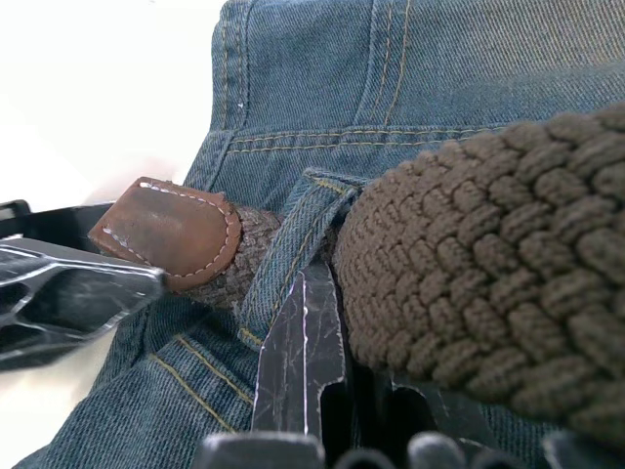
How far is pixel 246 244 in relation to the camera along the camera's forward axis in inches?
4.25

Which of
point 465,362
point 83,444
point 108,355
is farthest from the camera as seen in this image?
point 108,355

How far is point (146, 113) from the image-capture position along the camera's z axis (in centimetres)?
18.3

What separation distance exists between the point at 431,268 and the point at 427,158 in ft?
0.064

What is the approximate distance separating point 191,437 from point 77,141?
16.7 cm

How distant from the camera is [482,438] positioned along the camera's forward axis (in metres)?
0.057

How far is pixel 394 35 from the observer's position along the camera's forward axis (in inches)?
5.31

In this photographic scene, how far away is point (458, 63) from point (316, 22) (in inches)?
2.41

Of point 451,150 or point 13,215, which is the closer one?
point 451,150

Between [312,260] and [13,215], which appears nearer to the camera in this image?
[312,260]

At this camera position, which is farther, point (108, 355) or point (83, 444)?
point (108, 355)

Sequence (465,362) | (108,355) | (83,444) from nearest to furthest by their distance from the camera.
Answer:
(465,362) → (83,444) → (108,355)

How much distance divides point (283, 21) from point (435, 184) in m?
0.129

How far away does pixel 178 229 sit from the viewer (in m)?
0.111

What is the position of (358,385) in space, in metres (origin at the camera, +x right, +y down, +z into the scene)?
(0.008, 0.026, 0.065)

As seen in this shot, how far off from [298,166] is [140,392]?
8.4 cm

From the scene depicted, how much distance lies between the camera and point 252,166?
13.9 cm

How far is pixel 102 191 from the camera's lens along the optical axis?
0.165 m

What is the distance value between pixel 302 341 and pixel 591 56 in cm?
11.6

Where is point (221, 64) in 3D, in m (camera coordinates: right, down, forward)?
(-0.041, -0.074, 0.166)

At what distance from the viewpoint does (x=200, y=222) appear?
0.110 meters

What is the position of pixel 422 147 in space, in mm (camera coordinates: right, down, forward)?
(34, -28, 121)

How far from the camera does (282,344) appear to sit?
0.215 ft
